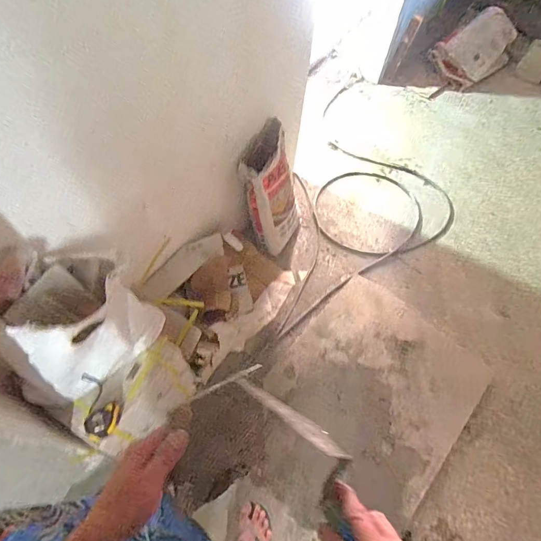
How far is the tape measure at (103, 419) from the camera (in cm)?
87.8
